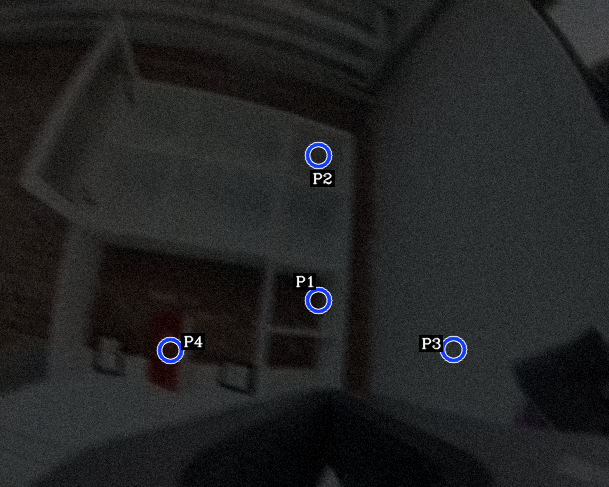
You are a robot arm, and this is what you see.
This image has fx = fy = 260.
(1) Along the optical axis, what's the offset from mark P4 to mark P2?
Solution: 51.6 cm more distance.
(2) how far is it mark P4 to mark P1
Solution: That's roughly 70.6 cm.
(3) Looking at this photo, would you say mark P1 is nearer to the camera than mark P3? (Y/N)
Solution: N.
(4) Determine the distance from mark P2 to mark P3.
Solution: Around 112.9 cm, point to point.
